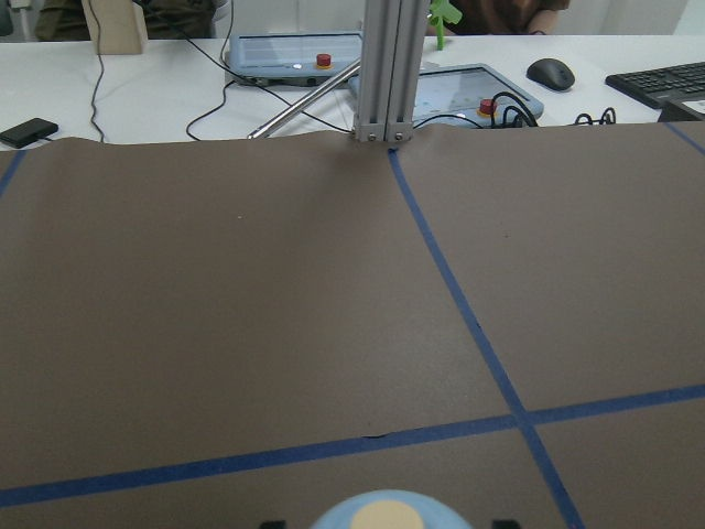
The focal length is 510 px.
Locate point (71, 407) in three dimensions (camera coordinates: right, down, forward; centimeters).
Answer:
(-16.9, 8.5, 30.7)

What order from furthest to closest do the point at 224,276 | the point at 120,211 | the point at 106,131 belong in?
the point at 106,131 → the point at 120,211 → the point at 224,276

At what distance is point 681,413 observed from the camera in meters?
0.331

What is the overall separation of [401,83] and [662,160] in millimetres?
330

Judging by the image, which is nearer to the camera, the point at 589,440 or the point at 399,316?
the point at 589,440

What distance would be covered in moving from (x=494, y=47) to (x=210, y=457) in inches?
41.83

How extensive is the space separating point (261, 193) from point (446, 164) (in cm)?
20.6

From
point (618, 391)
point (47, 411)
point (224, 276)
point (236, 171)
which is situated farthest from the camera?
point (236, 171)

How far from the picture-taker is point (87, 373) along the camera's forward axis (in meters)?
0.327

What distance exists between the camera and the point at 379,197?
0.502 metres

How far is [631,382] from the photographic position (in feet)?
1.140

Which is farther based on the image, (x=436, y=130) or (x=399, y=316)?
(x=436, y=130)

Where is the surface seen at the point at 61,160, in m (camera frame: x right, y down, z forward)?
(-0.298, -0.109, 0.521)

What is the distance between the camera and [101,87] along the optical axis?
0.826m

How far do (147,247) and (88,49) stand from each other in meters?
0.709

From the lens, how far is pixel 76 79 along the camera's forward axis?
2.745ft

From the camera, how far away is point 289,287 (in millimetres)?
397

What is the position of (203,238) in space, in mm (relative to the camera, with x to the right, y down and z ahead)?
(-128, -24, 440)

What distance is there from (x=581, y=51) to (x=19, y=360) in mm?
1188

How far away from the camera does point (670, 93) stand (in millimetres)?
945

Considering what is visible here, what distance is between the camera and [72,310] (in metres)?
0.369

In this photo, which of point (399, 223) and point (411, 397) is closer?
point (411, 397)

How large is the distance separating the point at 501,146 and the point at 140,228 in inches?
16.11
